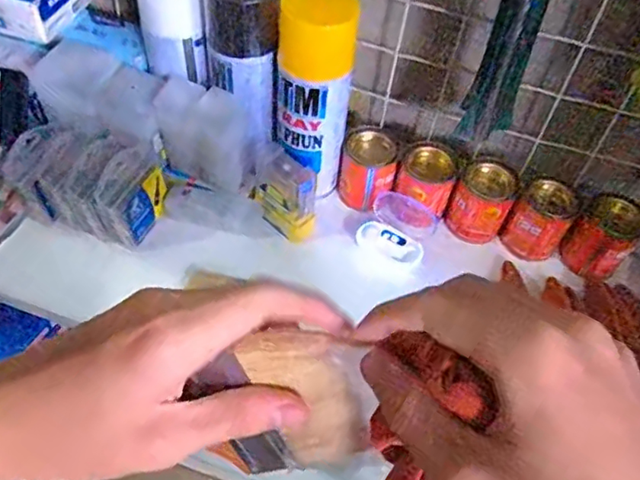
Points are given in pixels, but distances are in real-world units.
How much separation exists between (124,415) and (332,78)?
0.340 meters

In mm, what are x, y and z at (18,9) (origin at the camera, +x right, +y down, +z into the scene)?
(-277, -212, 527)

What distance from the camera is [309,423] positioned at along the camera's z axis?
0.266 metres

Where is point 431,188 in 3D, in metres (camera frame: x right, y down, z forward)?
(0.107, -0.049, 0.547)

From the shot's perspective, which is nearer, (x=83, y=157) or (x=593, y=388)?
(x=593, y=388)

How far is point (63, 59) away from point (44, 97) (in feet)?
0.135

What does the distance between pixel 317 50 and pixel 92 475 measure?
13.72 inches

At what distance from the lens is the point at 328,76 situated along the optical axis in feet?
1.566

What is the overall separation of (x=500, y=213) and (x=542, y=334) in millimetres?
388

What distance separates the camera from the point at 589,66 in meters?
0.520

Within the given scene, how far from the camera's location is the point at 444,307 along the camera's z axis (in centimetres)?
20.7

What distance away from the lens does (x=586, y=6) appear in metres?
0.489

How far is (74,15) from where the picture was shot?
56.7cm

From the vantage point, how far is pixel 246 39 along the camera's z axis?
485 millimetres

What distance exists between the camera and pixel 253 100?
0.524m

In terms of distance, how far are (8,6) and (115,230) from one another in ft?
0.738

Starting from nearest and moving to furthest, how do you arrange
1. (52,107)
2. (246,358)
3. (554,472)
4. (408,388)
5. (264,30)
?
(554,472) < (408,388) < (246,358) < (264,30) < (52,107)

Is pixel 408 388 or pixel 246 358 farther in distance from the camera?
pixel 246 358

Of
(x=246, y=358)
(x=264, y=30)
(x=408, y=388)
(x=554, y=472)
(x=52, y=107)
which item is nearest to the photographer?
(x=554, y=472)

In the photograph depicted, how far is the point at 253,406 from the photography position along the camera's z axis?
0.780 feet

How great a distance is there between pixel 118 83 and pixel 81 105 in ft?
0.130

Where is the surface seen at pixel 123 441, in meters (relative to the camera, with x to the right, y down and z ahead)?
(-0.078, 0.079, 0.225)

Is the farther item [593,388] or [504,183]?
[504,183]
